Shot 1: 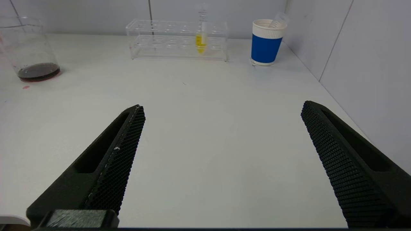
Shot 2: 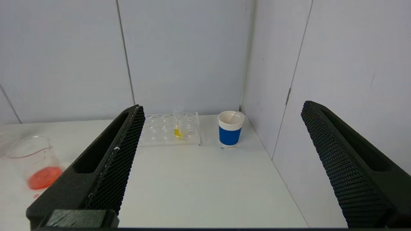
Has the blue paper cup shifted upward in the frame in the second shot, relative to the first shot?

no

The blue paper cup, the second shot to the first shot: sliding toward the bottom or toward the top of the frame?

toward the top

